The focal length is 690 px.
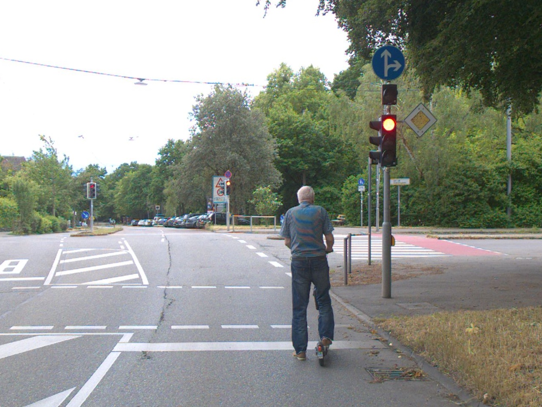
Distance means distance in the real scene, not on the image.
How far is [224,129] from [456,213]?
18535 mm

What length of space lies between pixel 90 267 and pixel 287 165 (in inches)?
1710

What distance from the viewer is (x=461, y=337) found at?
702 centimetres

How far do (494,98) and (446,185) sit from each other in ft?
74.4

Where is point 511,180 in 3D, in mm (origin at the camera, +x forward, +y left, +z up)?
(43567, -15101, 1374)

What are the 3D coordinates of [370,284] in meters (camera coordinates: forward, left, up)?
(14.53, -2.10, -1.63)

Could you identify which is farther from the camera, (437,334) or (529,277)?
(529,277)

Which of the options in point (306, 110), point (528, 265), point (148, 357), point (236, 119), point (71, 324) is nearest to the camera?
point (148, 357)

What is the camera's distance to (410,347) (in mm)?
7772

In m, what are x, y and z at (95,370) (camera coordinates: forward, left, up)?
(6.66, 1.70, -1.55)

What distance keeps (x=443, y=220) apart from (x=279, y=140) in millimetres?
21748

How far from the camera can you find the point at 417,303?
36.8 feet

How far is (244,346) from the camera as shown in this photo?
8063mm

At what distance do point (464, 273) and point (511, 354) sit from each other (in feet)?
34.1

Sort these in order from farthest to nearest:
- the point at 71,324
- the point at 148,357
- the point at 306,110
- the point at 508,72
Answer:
the point at 306,110, the point at 508,72, the point at 71,324, the point at 148,357

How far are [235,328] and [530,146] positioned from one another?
3947 cm

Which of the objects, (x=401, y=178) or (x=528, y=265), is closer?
(x=528, y=265)

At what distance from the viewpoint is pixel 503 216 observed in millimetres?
42748

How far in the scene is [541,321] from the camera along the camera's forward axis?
772 cm

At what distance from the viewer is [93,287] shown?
45.6 ft

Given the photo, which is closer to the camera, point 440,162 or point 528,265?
point 528,265

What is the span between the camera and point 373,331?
9206 millimetres

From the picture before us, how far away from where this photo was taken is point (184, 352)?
301 inches
